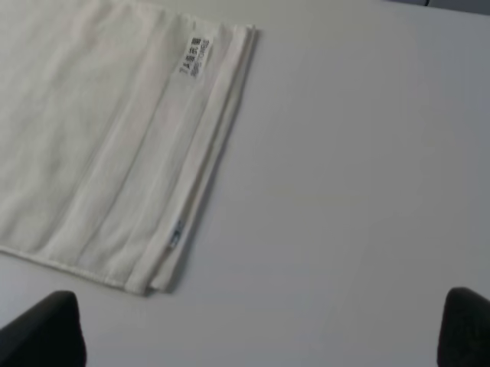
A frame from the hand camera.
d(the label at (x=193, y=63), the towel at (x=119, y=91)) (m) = 0.09
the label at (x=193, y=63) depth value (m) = 0.52
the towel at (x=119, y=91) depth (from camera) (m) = 0.49
